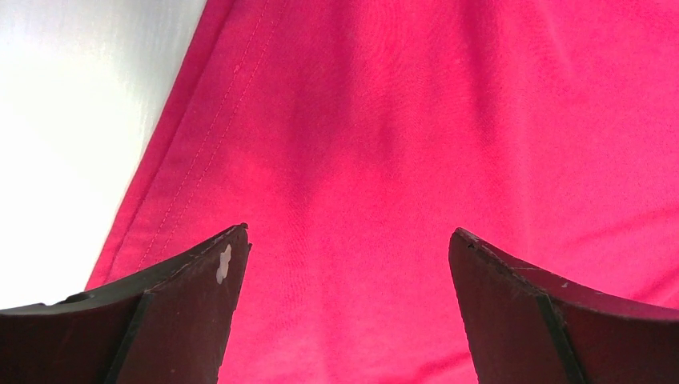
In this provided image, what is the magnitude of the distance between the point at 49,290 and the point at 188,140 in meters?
0.112

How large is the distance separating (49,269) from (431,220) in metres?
0.209

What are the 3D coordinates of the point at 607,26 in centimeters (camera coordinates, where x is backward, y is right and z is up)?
(-18.4, 14.1, 8.9)

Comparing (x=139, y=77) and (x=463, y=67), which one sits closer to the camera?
(x=139, y=77)

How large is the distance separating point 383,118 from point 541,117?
0.311 feet

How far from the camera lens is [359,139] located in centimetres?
18.2

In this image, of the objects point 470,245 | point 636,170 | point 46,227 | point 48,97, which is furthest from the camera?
point 636,170

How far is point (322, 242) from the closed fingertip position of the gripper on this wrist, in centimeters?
5.5

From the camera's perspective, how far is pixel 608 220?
24.0 cm

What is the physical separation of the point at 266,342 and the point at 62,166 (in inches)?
5.89

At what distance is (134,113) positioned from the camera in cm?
15.6

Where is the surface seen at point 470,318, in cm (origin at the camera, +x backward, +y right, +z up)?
(-12.2, 4.4, -4.5)

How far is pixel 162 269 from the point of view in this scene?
0.317ft

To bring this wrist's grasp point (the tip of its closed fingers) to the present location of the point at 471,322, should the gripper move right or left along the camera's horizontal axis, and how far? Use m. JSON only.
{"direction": "right", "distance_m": 0.045}

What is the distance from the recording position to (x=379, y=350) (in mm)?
246

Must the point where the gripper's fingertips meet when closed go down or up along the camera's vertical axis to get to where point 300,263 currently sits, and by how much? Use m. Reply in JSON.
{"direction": "down", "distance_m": 0.023}

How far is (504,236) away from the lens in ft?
0.737

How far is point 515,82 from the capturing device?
0.612ft

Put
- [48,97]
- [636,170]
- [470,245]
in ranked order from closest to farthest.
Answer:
[470,245] → [48,97] → [636,170]

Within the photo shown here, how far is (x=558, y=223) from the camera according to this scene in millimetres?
231

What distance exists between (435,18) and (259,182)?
119 mm

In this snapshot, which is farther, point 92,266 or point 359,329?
point 359,329

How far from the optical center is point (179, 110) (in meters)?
0.159

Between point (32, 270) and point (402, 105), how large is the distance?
0.680 feet

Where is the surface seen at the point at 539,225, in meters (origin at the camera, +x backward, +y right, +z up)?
(-0.227, 0.128, -0.022)

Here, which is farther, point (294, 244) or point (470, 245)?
point (294, 244)

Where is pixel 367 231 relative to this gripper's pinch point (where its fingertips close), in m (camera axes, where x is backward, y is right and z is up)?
(-0.055, 0.013, -0.004)
